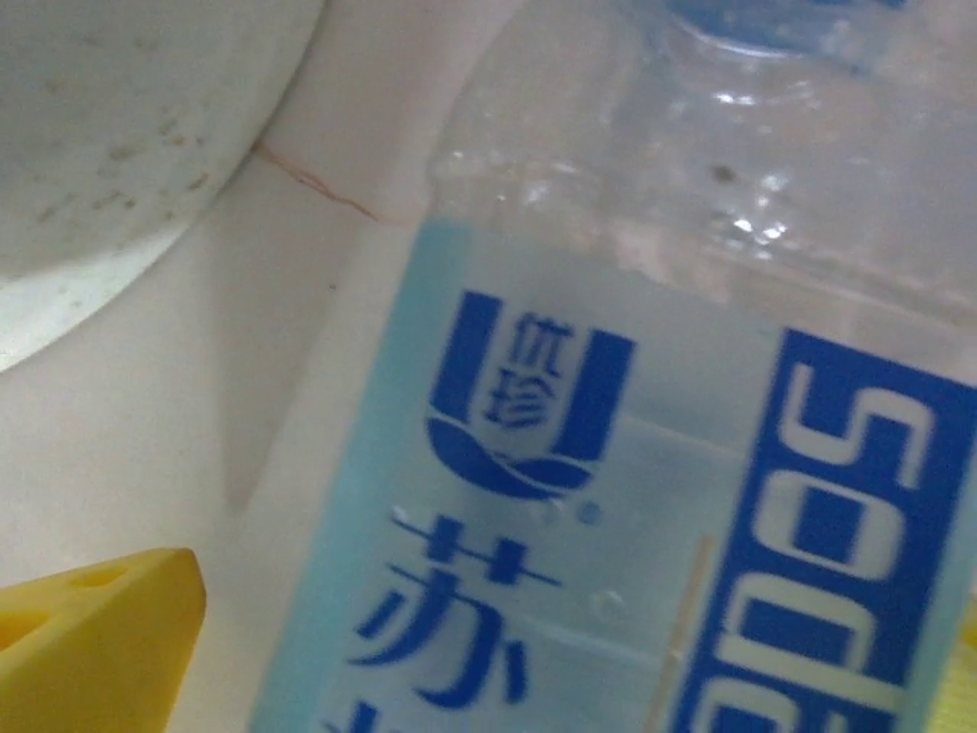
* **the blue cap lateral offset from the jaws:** right 4.7 cm
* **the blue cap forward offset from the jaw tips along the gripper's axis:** 4.3 cm
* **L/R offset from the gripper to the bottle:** right 2.6 cm
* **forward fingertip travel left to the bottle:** 2.8 cm
